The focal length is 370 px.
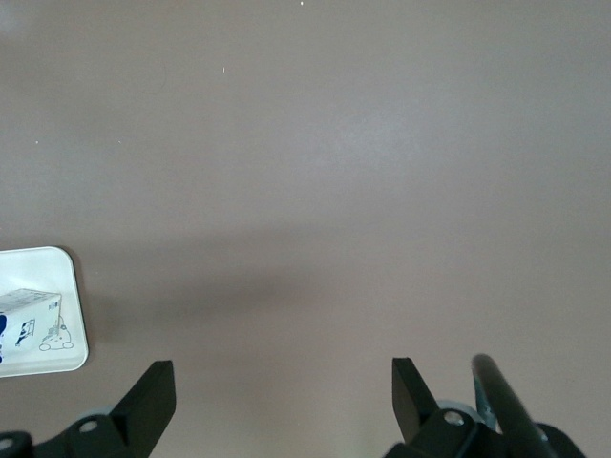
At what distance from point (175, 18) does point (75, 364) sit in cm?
60.4

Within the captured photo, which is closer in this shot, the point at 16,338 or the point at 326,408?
the point at 16,338

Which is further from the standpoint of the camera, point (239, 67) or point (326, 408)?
point (326, 408)

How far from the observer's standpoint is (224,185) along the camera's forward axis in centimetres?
60.3

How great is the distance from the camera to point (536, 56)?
57.0cm

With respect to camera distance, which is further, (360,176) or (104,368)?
(104,368)

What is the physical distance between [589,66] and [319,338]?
24.13 inches

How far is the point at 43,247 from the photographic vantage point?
2.014 ft

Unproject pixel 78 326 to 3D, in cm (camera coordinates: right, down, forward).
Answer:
(-39.5, 16.6, 63.1)

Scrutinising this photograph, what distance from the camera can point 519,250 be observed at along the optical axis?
612 mm

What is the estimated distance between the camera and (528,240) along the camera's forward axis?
2.000 ft

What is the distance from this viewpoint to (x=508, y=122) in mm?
584

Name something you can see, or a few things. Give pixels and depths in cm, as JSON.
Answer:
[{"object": "milk", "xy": [29, 324], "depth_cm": 56.5}]

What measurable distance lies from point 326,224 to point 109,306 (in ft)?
1.314

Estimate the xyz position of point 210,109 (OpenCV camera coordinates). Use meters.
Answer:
(-0.155, -0.193, 0.587)

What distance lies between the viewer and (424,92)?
580mm

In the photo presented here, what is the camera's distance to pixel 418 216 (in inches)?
23.88

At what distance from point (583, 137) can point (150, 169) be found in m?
0.701
